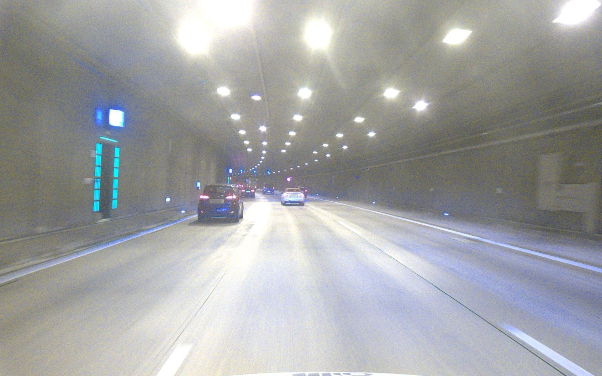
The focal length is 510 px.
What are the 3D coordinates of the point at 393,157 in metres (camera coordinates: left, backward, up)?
(-7.37, -42.79, 2.21)

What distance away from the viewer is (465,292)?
294 inches

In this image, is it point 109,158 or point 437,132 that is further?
point 437,132

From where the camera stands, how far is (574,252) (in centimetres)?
1248

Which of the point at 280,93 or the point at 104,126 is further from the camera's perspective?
the point at 280,93

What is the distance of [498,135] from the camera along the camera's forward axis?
78.2 feet

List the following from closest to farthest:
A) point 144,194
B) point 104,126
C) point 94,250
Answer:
point 94,250 → point 104,126 → point 144,194

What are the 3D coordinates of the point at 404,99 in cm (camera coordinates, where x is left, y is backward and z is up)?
(-397, -2040, 330)

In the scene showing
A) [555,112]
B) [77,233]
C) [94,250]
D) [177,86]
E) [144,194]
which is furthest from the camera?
[144,194]

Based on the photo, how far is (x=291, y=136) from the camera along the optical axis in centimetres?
3806

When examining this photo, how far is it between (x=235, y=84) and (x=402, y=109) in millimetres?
8021

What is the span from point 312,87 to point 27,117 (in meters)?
9.98

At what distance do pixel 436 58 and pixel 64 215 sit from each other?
11.1 metres

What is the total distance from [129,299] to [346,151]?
4304 cm

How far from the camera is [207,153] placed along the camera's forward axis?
139 feet

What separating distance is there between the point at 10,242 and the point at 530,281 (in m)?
10.7

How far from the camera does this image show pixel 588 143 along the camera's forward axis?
16.8 m

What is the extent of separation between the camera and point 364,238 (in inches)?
597

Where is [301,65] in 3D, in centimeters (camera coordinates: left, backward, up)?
(13, -1575, 354)

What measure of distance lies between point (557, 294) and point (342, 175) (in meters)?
63.1

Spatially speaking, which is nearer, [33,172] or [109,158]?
[33,172]

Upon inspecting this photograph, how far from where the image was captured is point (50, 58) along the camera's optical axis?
12784 mm

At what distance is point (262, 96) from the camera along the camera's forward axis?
20678 millimetres
